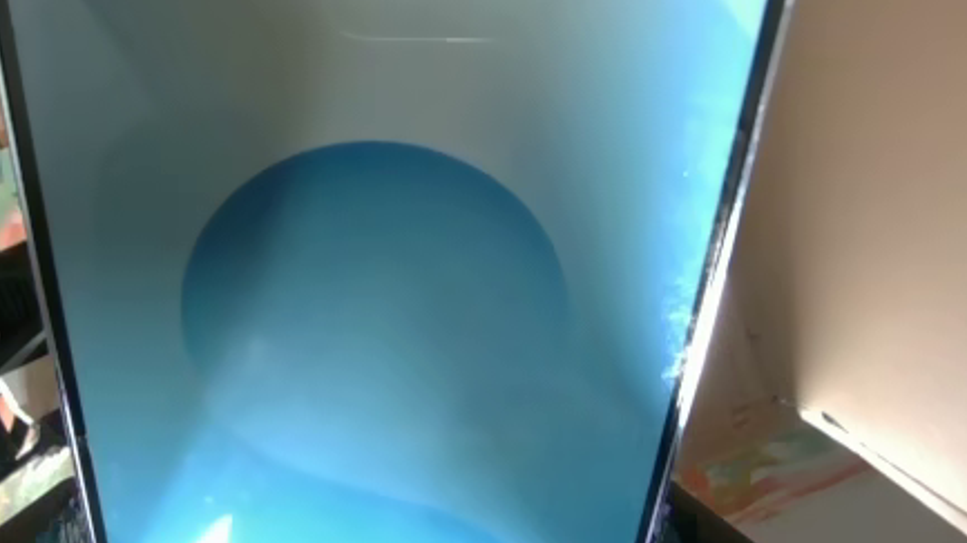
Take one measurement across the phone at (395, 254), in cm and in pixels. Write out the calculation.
Real span ≈ 7.1 cm
Opposite edges: (34, 254), (726, 254)
Span in the image = 726 − 34 = 692 px
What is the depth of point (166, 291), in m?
0.08
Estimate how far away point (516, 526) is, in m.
0.09
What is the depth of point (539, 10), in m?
0.07
